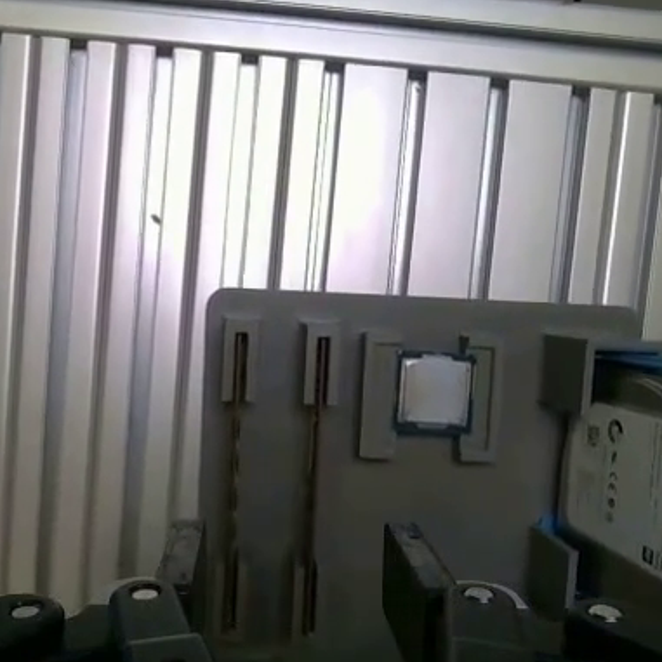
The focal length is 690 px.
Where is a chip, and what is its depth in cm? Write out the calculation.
Location: (435, 393)
Edges: (431, 430), (437, 355)
Size in pixels = sqrt((437 - 431)^2 + (430 - 355)^2) = 75 px
True size ≈ 3.4 cm
Distance from the camera = focal length * true size / size in pixels = 690 * 3.4 / 75 = 31.3 cm
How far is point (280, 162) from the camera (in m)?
0.322
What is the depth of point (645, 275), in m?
0.330
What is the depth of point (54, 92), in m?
0.317
